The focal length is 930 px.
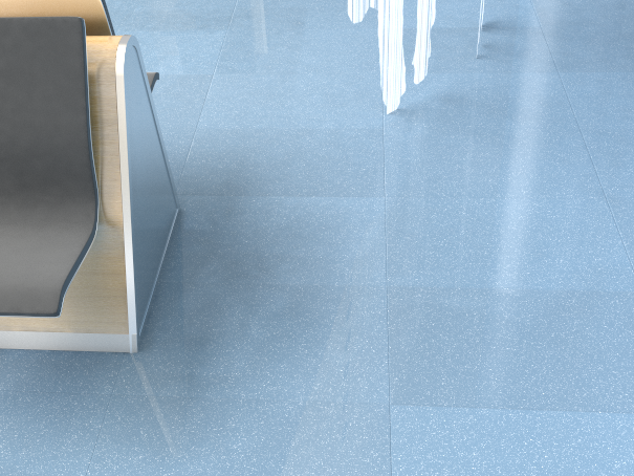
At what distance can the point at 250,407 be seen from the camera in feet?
7.97

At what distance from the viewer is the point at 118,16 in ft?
15.3

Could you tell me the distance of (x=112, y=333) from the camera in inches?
102

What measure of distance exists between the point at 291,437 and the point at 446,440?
15.1 inches

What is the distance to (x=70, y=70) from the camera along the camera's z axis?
2332 mm

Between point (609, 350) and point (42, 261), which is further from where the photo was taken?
point (609, 350)

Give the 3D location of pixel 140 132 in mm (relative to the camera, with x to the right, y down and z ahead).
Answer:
(-503, -301, 2624)

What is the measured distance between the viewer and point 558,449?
2312mm

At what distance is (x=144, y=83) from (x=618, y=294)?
1.51 metres

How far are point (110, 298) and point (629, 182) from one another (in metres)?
1.83

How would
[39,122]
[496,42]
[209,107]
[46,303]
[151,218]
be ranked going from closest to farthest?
[46,303], [39,122], [151,218], [209,107], [496,42]

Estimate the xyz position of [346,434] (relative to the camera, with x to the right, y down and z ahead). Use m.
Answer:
(0.07, 0.49, 2.35)

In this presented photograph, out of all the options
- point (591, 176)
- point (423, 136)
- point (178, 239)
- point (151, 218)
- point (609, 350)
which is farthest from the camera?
point (423, 136)

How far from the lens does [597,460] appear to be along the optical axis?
7.49ft

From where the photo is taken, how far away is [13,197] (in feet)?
8.08

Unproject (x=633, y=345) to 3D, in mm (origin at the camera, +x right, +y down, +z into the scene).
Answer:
(860, 292, 2611)

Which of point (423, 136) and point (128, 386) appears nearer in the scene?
point (128, 386)

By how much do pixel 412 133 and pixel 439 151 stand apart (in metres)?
0.16

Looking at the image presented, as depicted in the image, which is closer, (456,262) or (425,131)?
(456,262)

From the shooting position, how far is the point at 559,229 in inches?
121

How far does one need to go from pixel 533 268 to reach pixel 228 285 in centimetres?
93

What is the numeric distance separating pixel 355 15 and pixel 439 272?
1035mm

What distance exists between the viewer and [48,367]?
2.56 m
